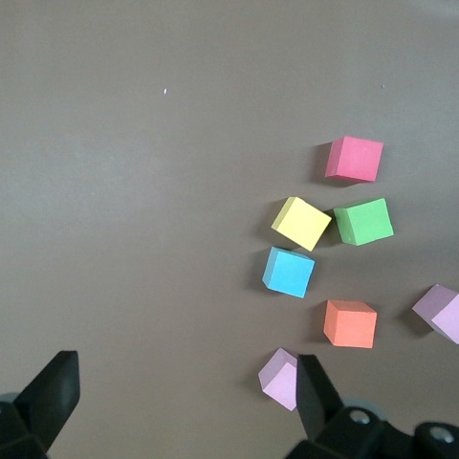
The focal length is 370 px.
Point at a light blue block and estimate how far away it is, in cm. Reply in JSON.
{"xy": [288, 272], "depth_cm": 57.5}
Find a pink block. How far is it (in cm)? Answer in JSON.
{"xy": [354, 160], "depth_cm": 55.7}
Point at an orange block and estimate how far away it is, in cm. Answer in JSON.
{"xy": [349, 325], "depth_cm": 58.6}
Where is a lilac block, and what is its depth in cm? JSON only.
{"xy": [443, 308], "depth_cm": 58.2}
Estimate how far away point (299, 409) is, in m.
0.15
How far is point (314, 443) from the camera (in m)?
0.09
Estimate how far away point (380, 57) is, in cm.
60.0
